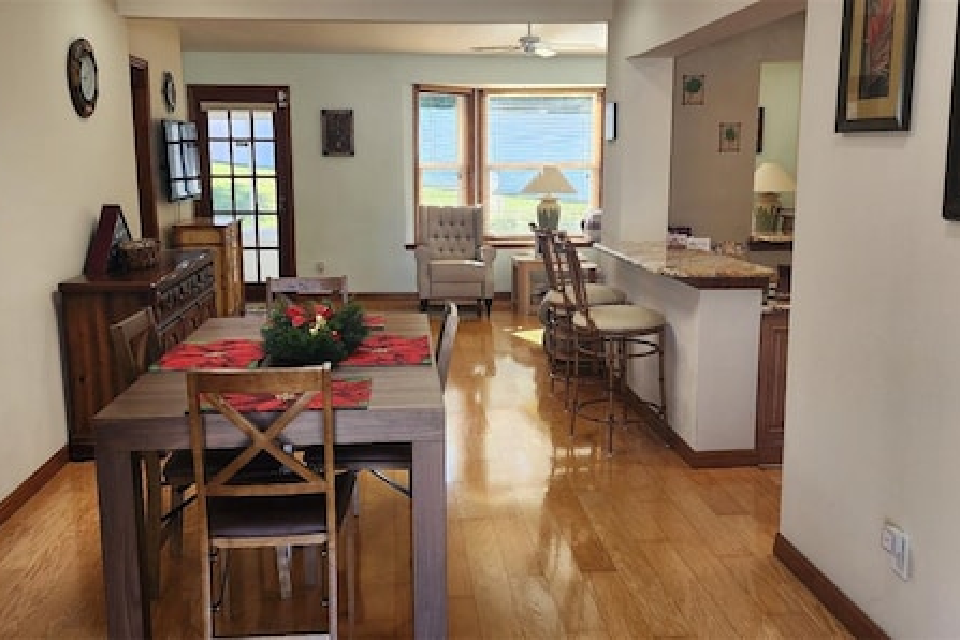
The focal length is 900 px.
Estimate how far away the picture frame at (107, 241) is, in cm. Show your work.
Endpoints: (120, 206), (93, 278)
Real size ≈ 38.1 cm
Apparent size = √((120 − 93)² + (278 − 206)²) = 77 px
Depth = focal length × real size ÷ apparent size = 900 × 38.1 ÷ 77 = 445.3 cm
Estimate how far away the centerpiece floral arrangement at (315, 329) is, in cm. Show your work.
Endpoints: (261, 333), (369, 333)
Real size ≈ 33.1 cm
Apparent size = 369 − 261 = 108 px
Depth = focal length × real size ÷ apparent size = 900 × 33.1 ÷ 108 = 275.8 cm
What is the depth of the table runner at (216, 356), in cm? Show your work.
Endpoints: (161, 356), (262, 353)
Real size ≈ 32.4 cm
Apparent size = √((262 − 161)² + (356 − 353)²) = 101 px
Depth = focal length × real size ÷ apparent size = 900 × 32.4 ÷ 101 = 288.7 cm
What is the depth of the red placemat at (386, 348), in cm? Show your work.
Endpoints: (347, 357), (431, 356)
Real size ≈ 27.1 cm
Apparent size = √((431 − 347)² + (357 − 356)²) = 84 px
Depth = focal length × real size ÷ apparent size = 900 × 27.1 ÷ 84 = 290.4 cm
